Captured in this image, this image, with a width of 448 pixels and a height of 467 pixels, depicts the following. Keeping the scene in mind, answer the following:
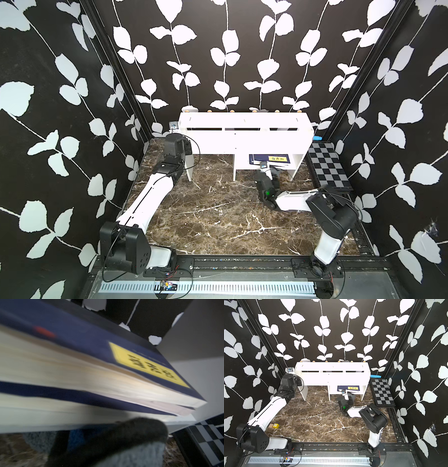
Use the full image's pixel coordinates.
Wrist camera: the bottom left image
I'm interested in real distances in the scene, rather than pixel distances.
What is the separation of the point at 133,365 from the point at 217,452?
355mm

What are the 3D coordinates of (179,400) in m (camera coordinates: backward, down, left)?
(-0.090, 0.015, -0.063)

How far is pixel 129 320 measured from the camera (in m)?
0.357

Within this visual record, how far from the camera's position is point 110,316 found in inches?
13.13

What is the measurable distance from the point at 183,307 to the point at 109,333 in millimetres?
422

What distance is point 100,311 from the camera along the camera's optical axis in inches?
12.39

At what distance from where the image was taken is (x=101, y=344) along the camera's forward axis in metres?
0.076

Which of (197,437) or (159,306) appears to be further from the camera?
(159,306)

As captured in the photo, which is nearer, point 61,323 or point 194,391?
point 61,323

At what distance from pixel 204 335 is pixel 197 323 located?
2.3 centimetres

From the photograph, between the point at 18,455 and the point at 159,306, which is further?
the point at 159,306

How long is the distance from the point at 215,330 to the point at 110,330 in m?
0.138

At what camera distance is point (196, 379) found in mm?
144

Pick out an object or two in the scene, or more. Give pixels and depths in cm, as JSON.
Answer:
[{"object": "dark grey cloth", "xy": [119, 436], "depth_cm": 6.2}]

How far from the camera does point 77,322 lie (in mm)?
83

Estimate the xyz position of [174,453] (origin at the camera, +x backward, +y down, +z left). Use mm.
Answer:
(-238, 164, -153)

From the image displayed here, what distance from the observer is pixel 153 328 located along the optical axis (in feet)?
1.303

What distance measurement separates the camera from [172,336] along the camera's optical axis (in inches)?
7.26
